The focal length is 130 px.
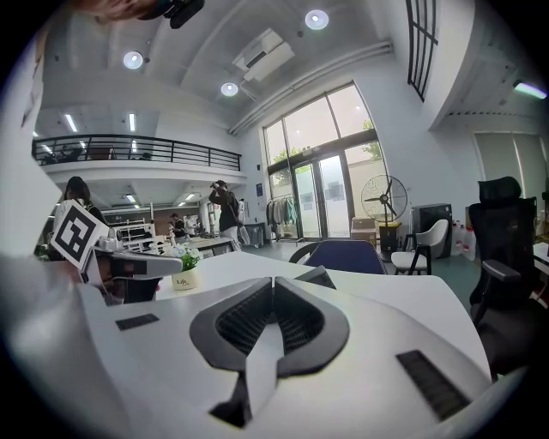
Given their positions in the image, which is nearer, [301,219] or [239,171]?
[301,219]

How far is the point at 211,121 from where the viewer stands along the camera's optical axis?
4.100 m

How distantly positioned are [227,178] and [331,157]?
136.32 inches

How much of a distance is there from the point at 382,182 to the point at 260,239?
344.4 centimetres

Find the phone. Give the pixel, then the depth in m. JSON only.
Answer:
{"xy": [316, 275], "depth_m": 0.300}

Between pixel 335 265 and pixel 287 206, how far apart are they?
297.0cm

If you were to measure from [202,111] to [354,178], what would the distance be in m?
5.748

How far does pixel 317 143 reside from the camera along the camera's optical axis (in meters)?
3.375

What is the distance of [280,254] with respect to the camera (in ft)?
10.183

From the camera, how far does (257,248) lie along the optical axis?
390.4 cm

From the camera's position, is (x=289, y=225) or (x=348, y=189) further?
(x=289, y=225)

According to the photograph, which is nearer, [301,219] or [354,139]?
[354,139]

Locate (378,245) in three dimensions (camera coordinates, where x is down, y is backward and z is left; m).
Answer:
(0.690, -2.383, -2.287)

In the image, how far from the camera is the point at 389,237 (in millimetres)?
2014

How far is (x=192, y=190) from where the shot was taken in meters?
4.728

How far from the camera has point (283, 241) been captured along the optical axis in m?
4.310

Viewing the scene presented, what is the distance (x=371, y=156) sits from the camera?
2.556 meters

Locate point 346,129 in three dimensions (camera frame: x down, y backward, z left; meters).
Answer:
(-2.229, -2.809, -1.892)
